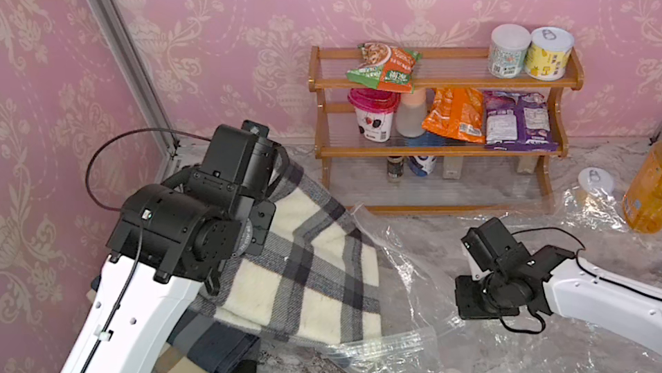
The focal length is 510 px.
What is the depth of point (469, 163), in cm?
118.3
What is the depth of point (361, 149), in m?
1.034
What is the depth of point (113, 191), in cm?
103.6
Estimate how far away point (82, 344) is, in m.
0.396
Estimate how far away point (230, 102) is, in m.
1.180
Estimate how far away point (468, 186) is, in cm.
114.7
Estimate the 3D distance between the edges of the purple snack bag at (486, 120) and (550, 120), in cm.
12.7
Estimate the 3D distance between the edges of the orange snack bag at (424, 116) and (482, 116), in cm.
12.3
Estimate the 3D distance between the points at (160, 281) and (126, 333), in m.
0.046
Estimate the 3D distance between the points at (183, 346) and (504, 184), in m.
0.738
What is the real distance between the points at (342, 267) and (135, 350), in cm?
45.2
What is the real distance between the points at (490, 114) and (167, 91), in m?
0.716
